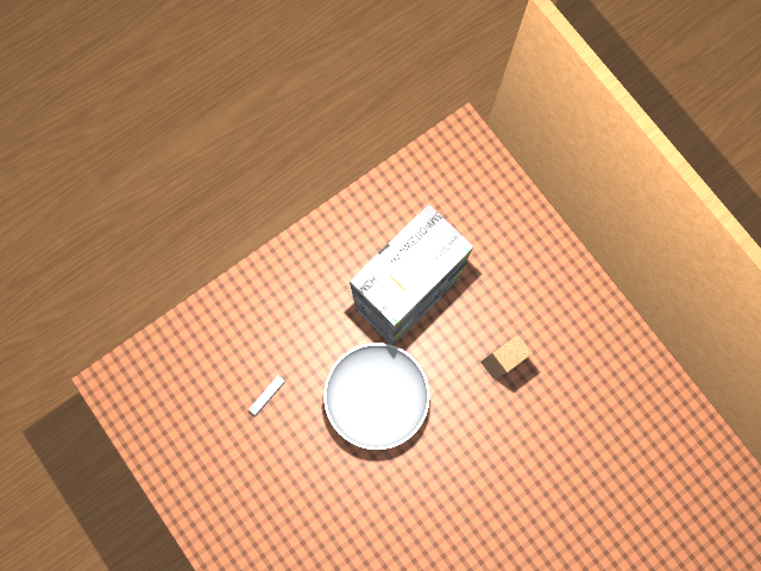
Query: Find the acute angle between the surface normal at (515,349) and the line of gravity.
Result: 0°
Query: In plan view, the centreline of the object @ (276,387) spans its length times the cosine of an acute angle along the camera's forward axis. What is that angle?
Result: 42°
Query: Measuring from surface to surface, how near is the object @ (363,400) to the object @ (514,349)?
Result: 95 millimetres
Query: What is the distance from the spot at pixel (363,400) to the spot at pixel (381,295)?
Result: 275 millimetres
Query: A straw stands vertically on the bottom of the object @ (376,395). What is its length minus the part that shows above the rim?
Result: 68 millimetres
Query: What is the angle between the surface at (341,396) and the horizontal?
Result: 54°
